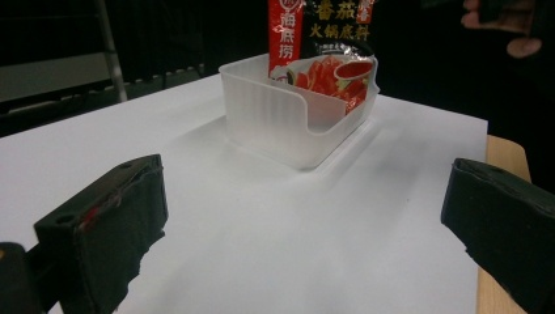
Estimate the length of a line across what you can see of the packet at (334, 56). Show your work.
True size ≈ 13.6 cm
Edge pixels: (270, 56), (372, 56)
Size in pixels = 372 − 270 = 102 px
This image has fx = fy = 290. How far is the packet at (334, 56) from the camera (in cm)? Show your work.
Depth = focal length × true size ÷ size in pixels = 290 × 13.6 ÷ 102 = 38.7 cm
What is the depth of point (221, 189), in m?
0.29
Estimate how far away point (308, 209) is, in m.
0.28
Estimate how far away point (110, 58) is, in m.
1.63
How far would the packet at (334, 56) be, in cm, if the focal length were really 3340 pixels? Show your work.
Depth = focal length × true size ÷ size in pixels = 3340 × 13.6 ÷ 102 = 445.3 cm
